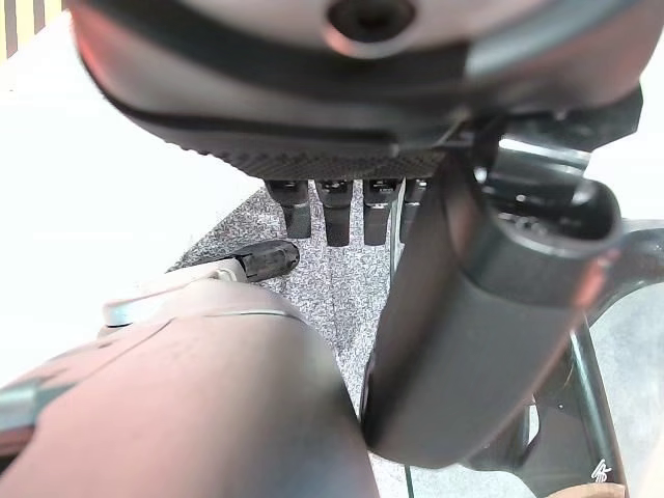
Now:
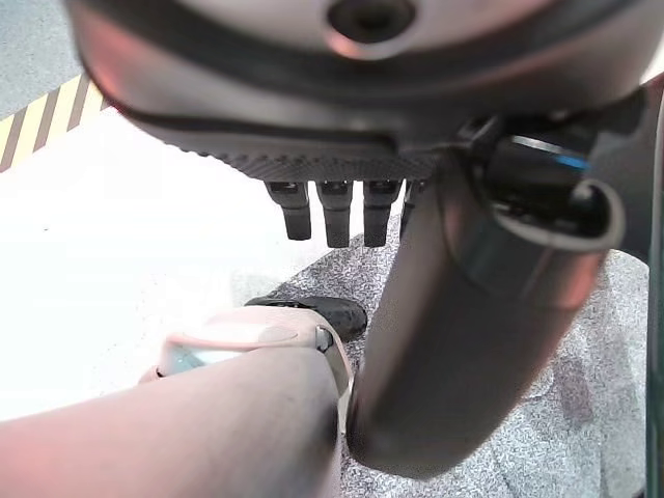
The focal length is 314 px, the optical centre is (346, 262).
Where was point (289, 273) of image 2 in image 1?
[190, 243]
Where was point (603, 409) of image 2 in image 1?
hidden
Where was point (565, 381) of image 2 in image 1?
hidden
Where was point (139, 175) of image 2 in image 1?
[11, 171]
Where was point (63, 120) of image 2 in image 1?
out of view
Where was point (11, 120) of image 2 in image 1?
out of view
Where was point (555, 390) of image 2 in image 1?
hidden
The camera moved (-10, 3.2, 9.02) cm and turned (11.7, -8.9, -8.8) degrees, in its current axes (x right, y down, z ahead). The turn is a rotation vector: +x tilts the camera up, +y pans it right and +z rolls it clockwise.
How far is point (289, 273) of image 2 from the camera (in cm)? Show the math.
Match in image 1: (190, 243)
Lens distortion: small
Without the rotation = (190, 243) rotated by (-11.7, 8.9, 8.8) degrees = (246, 288)
Parallax in x = 246 − 289 = -43 px
Pixels from centre = 246 − 346 = -100 px
Depth = (focal length × move right − pixels from centre × move ahead) / parallax = (314 × (-10) − (-100) × 9.02) / (-43) = (-3140 − (-902)) / (-43) = -2238 / (-43) = 52.0 cm
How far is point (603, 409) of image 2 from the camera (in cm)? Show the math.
Match in image 1: hidden, so can't triangulate
Depth ≈ 54.7 cm
